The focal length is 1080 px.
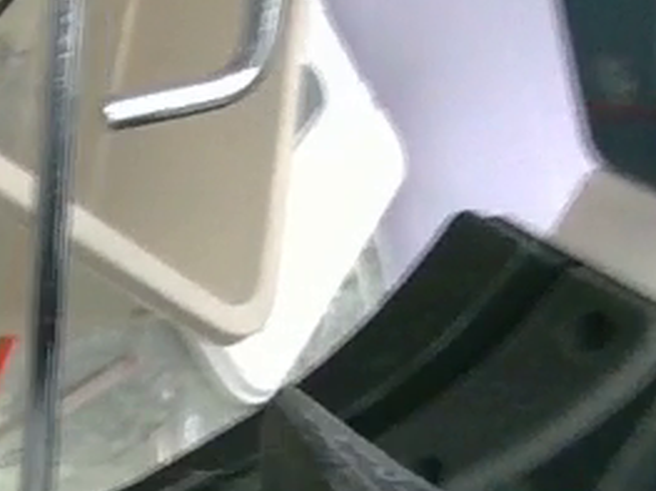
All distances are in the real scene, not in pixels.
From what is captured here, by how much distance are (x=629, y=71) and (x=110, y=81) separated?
1.220 ft

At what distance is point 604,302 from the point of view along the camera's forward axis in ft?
0.564

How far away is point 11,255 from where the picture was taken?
36.6cm

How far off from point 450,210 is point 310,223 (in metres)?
0.164

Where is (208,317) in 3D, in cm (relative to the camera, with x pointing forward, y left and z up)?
(37.3, 4.2, -2.5)

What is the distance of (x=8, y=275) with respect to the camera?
38.5 centimetres

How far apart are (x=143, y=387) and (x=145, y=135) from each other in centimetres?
13.8

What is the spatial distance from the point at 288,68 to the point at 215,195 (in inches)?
2.58

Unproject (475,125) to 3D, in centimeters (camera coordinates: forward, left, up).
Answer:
(81.0, -9.9, 8.4)

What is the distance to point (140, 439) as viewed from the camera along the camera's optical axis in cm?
54.0

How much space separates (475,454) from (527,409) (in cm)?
1.0

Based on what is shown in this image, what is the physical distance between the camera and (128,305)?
0.380 meters

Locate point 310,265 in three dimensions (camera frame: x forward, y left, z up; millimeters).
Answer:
(679, 13, -13)

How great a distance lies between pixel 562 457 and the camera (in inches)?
6.47

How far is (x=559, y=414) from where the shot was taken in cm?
16.4

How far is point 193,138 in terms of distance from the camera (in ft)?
1.540

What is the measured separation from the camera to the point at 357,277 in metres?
0.758
